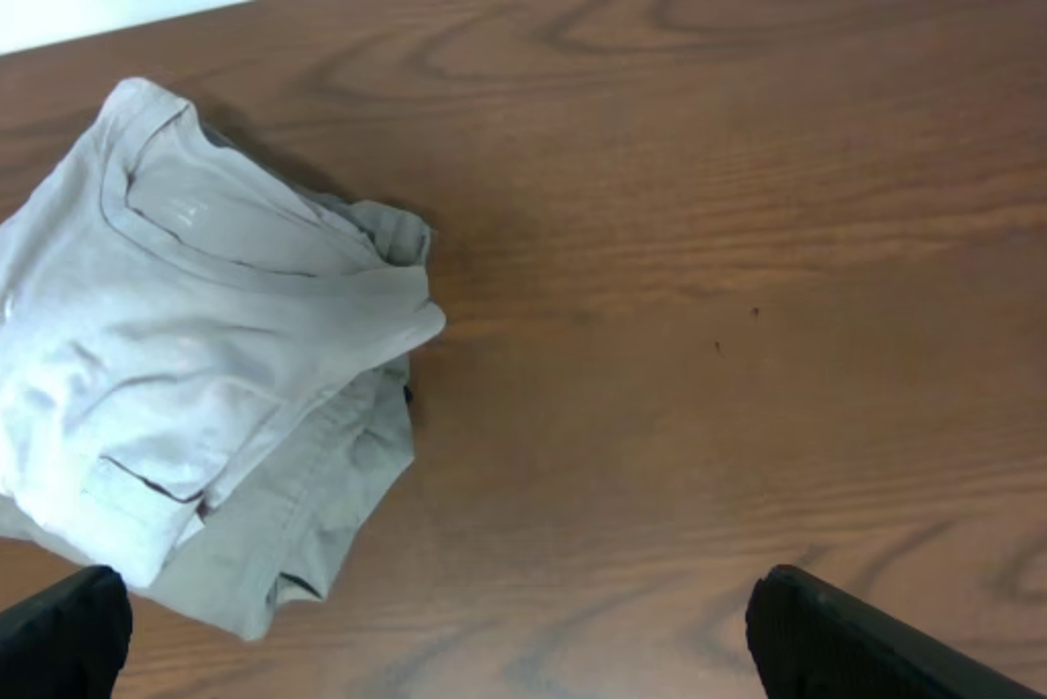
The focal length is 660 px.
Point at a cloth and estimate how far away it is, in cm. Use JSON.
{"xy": [133, 343], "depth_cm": 30.6}
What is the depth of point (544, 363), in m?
0.469
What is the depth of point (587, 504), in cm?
44.1
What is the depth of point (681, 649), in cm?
41.3
